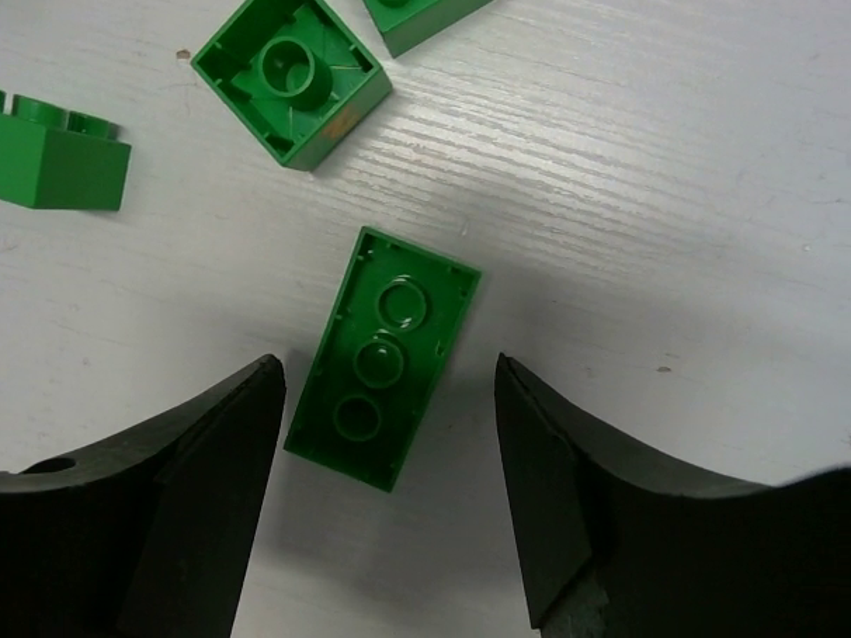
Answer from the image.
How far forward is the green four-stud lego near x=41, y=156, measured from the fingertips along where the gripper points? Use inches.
0.9 inches
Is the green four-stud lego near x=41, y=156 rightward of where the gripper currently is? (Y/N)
N
